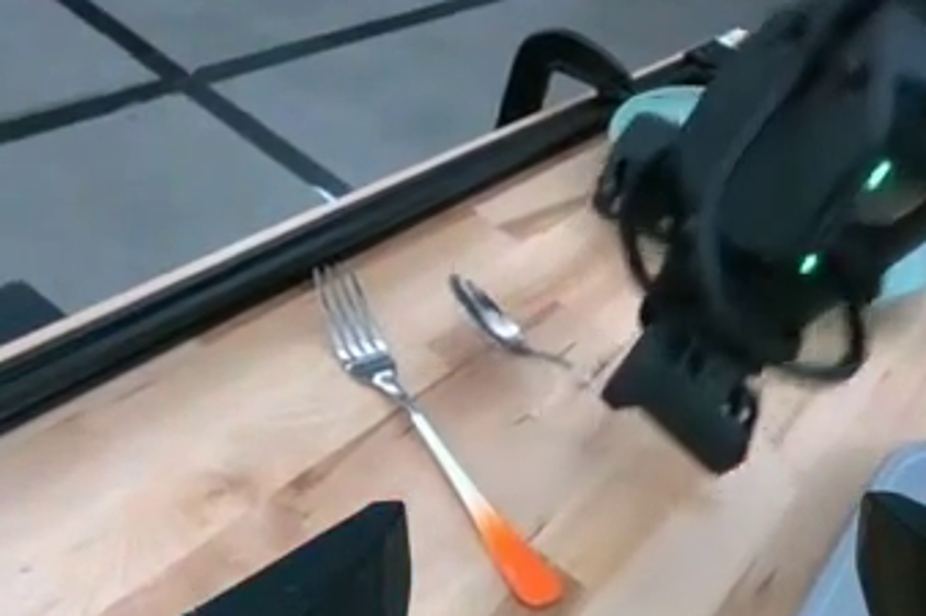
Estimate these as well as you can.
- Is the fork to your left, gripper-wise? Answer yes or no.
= Yes.
